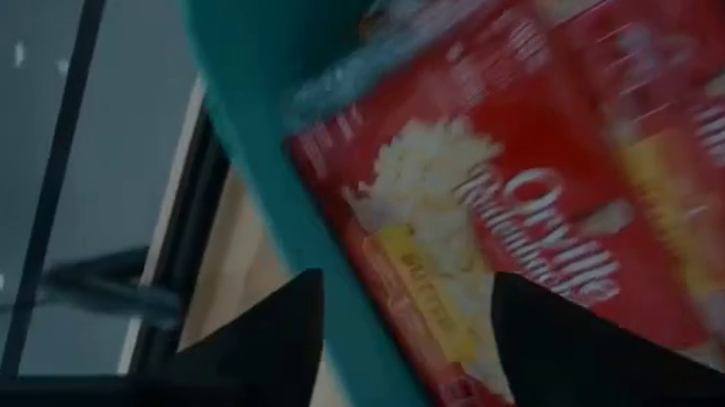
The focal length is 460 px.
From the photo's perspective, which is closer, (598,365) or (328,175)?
(598,365)

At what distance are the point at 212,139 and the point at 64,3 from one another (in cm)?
132.0

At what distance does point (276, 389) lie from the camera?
6.7 centimetres

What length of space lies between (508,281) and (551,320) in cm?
1.9

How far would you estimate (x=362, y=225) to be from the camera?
190 mm

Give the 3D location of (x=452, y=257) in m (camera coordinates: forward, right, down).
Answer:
(0.183, 0.036, 0.022)

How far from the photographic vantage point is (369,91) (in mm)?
187

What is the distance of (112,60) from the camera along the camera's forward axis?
120.8 cm

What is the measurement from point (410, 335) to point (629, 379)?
0.135 meters

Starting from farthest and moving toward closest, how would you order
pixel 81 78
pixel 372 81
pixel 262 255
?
pixel 81 78 > pixel 262 255 > pixel 372 81

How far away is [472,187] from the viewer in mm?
179

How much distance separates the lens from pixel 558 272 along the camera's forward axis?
0.173 m

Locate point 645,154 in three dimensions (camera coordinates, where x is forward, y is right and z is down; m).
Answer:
(0.159, 0.100, -0.017)

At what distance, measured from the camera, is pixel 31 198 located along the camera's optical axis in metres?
1.336

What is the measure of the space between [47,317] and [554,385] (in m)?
1.600

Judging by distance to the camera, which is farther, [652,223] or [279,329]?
[652,223]

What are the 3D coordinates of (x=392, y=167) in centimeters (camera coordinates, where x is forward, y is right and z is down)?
(18.6, 1.2, -1.5)

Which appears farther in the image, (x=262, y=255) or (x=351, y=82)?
(x=262, y=255)

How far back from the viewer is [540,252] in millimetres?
174

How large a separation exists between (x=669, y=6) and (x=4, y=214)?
1.679 meters

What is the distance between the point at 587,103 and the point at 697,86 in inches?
1.38

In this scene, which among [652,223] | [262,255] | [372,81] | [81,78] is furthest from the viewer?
[81,78]

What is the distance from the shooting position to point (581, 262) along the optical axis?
170mm
